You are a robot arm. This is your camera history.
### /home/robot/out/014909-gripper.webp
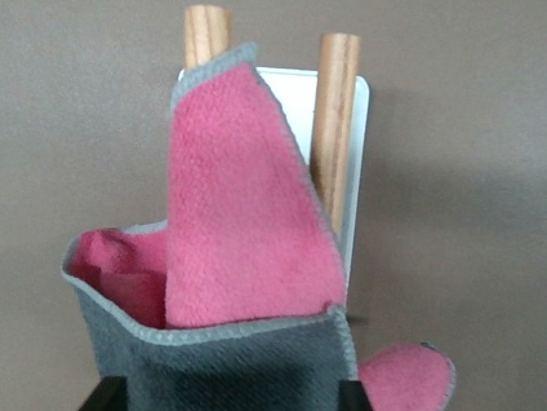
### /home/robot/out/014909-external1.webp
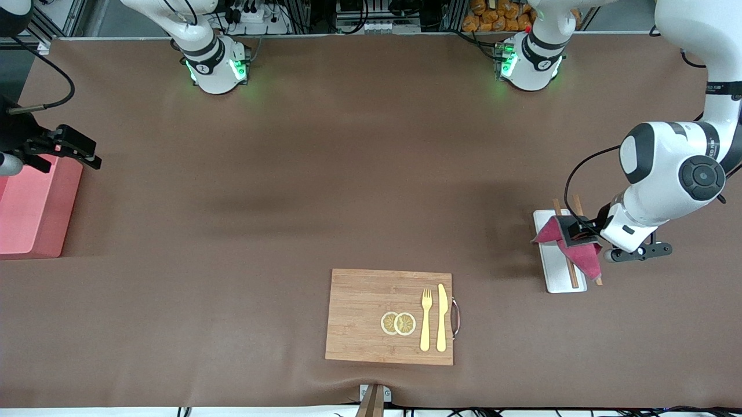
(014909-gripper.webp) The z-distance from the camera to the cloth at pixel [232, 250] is 16.6 cm.
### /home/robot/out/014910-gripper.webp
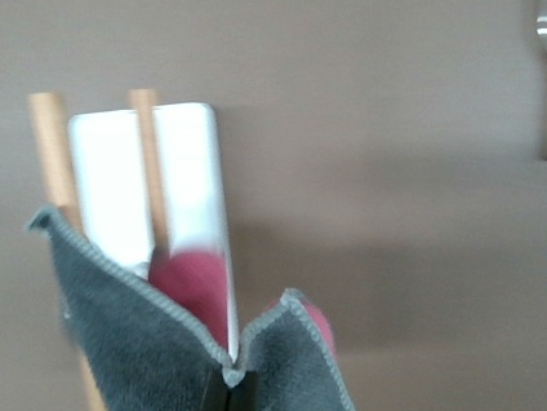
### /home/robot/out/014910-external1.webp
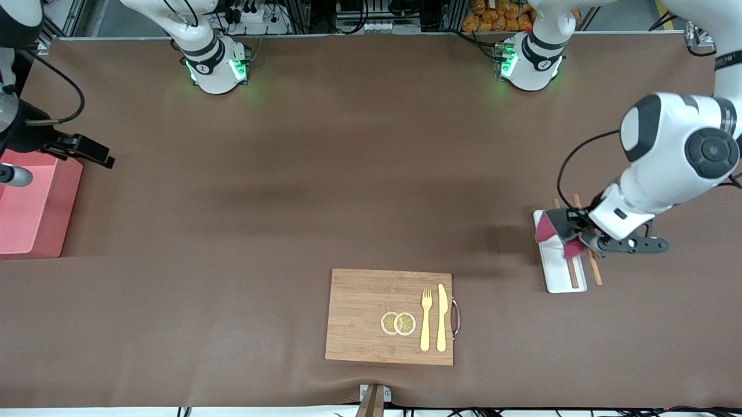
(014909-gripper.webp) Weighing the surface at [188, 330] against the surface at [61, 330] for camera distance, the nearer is the surface at [188, 330].
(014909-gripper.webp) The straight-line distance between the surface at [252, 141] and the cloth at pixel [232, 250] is 3.6 cm.
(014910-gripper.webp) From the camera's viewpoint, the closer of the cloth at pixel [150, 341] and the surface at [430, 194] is the cloth at pixel [150, 341].
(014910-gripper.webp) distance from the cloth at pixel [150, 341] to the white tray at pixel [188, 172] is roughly 19.5 cm
